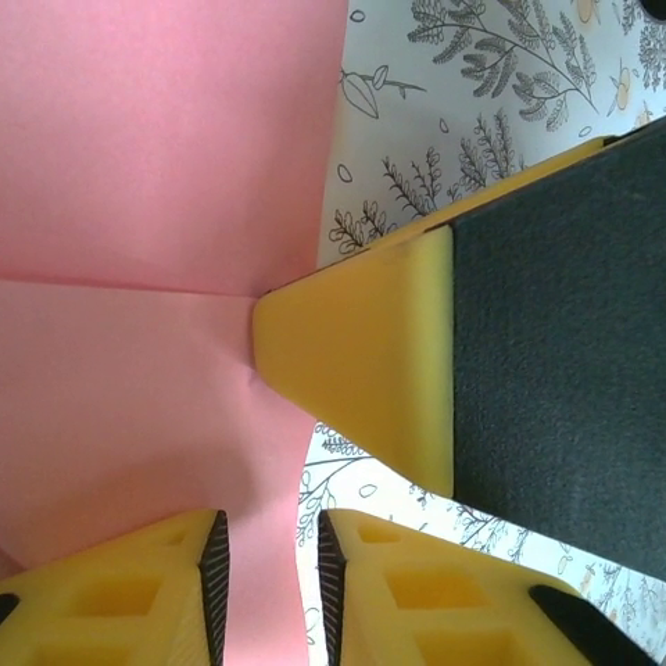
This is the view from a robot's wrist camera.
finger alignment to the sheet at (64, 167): left by 3 cm and up by 6 cm
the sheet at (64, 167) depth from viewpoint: 7 cm
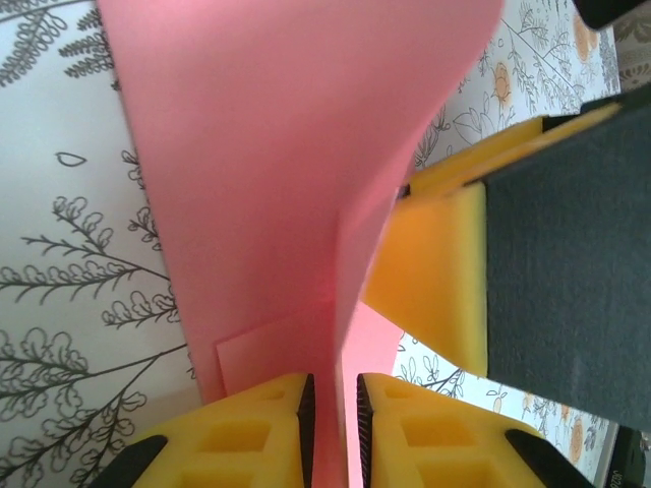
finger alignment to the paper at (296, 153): left by 1 cm and up by 5 cm
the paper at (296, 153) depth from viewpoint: 10 cm
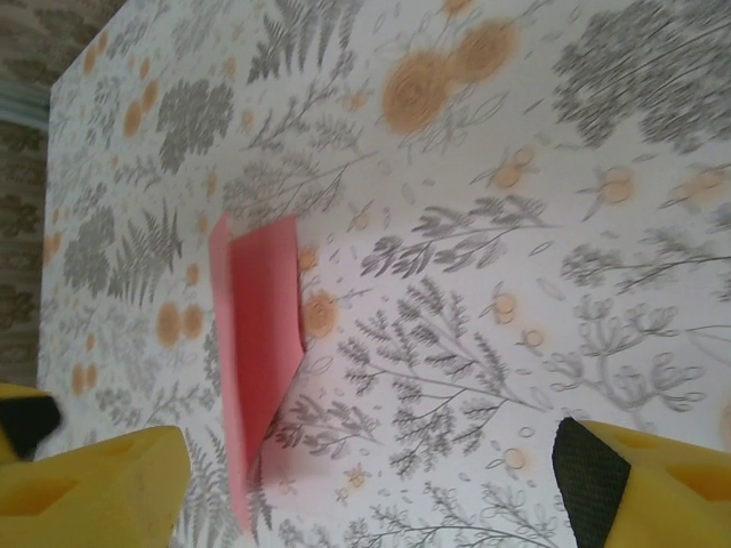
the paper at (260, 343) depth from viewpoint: 31 cm
